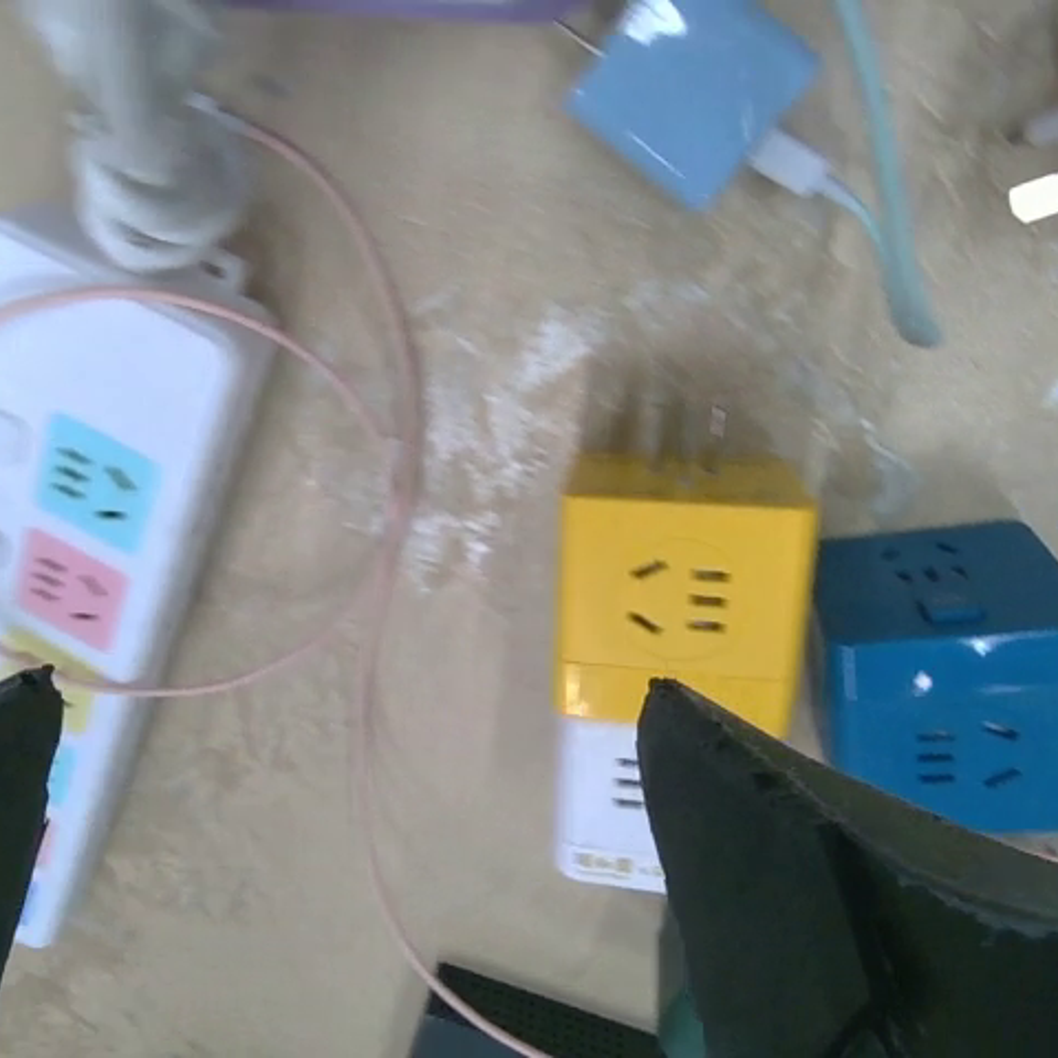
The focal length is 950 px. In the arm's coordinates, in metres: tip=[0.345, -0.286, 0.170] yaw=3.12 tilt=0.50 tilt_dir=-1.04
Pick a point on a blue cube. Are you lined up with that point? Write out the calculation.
Blue cube: at (959, 629)
Going straight down, the gripper lands at: (510, 418)
Gap right in the picture ≈ 0.116 m
Gap up in the picture ≈ -0.026 m
Picture right, in the arm's axes = (cos(yaw), sin(yaw)) = (cos(3.12), sin(3.12)) = (-1.000, 0.022)
Picture up, in the arm's axes = (-sin(yaw), cos(yaw)) = (-0.022, -1.000)
Move = gap right × picture right + gap up × picture up = 0.116 × (-1.000, 0.022) + (-0.026) × (-0.022, -1.000) = (-0.115, 0.029) m
Goal = tip + move = (0.345, -0.286) + (-0.115, 0.029) = (0.230, -0.257) m
Distance to move = √((-0.115)² + 0.029²) = 0.119 m
Lined up (within 0.02 m)? 0.119 ≥ 0.02, so no
